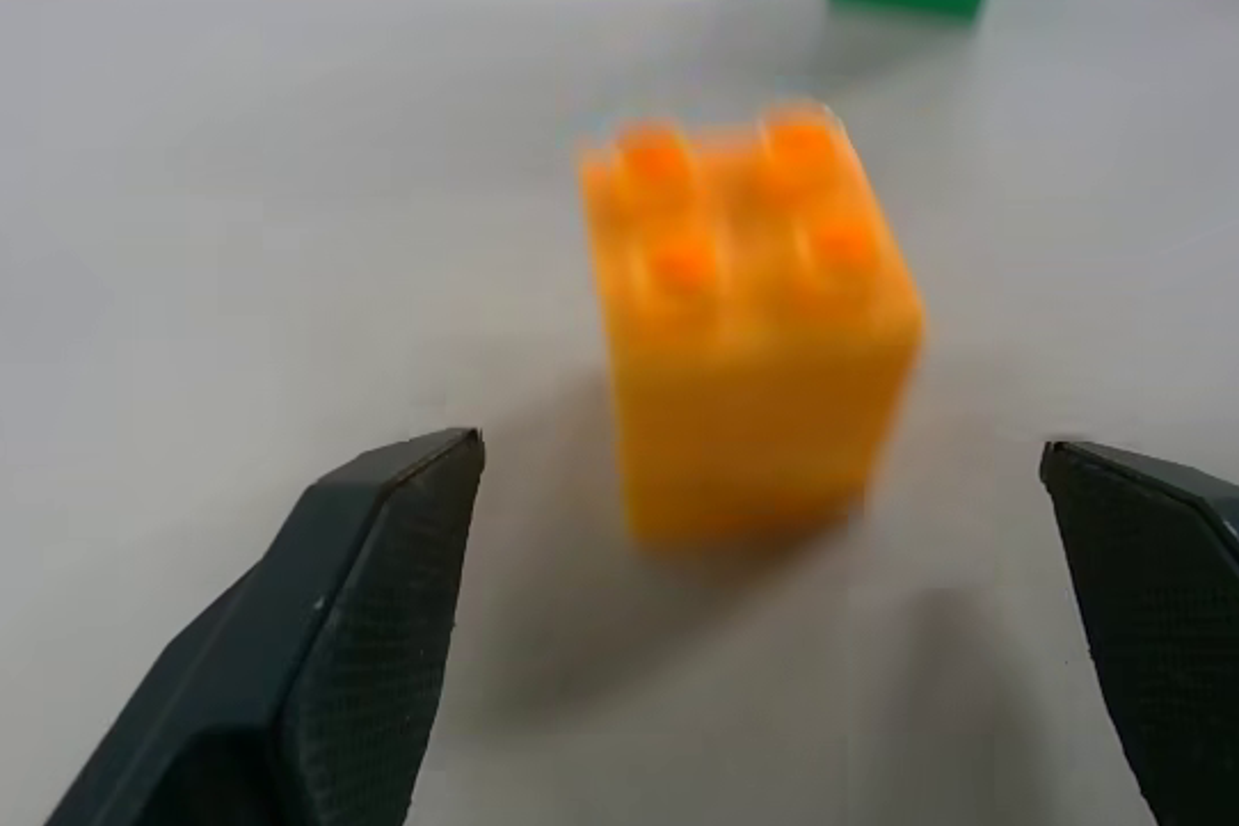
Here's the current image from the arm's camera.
How wide is the orange-yellow cube at x=748, y=321 from the gripper's point of view in centimeters? Answer in JSON.
Answer: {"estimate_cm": 3.2}
real length of the orange-yellow cube at x=748, y=321 in centimeters? Answer in JSON.
Answer: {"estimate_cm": 4.8}
